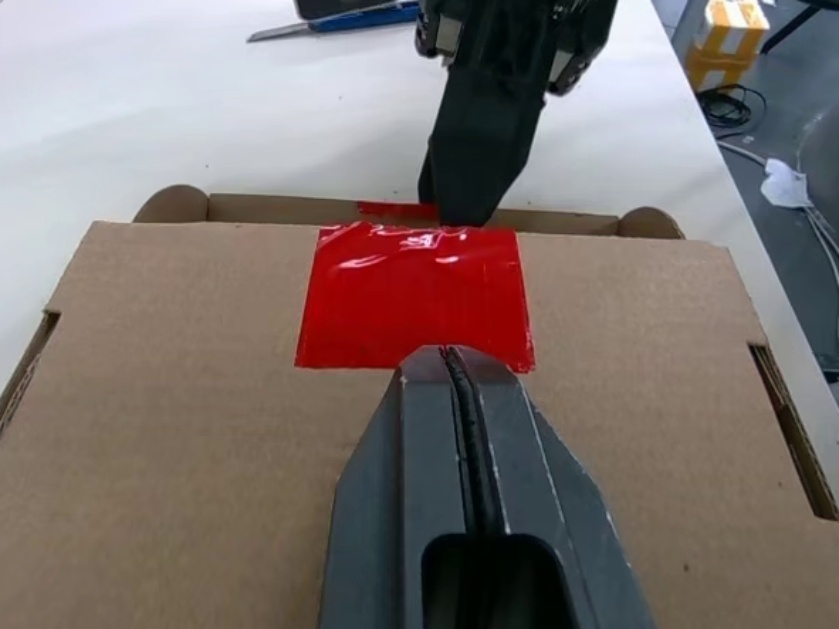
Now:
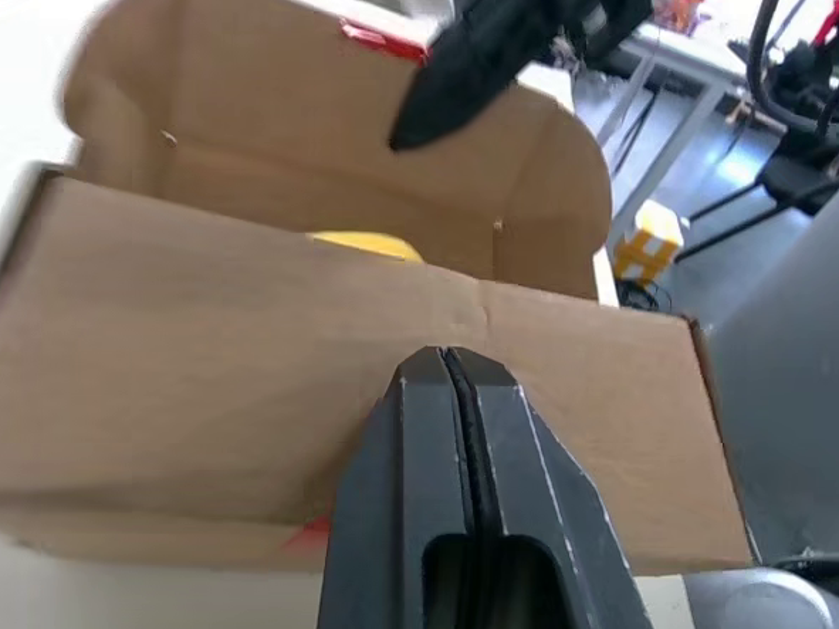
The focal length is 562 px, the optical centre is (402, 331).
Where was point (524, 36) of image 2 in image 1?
moved
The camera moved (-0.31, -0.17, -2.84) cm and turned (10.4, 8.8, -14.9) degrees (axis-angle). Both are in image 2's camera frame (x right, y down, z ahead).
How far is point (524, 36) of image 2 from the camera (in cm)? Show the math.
Same point in image 1: it moved, so can't triangulate
Depth by eye ~ 20.3 cm
